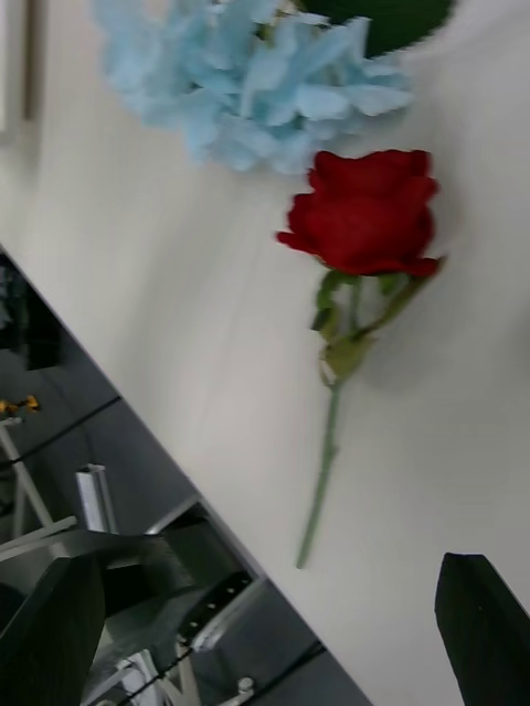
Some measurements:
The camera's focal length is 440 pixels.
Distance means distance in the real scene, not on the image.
how far between the spot at pixel (x=60, y=402) and the spot at pixel (x=349, y=520)
Answer: 268.0 centimeters
Which one is closer up, the spot at pixel (x=349, y=520) or the spot at pixel (x=194, y=6)?
Answer: The spot at pixel (x=194, y=6)
Distance of the spot at pixel (x=282, y=248) from the lens?
Answer: 32.1 centimeters
Looking at this photo, would you say the spot at pixel (x=296, y=259) is nearer to the camera than the spot at pixel (x=195, y=381)? Yes or no?
Answer: Yes
Give the depth of the spot at pixel (x=60, y=402) relative to the camera.
Answer: 265.9 centimeters
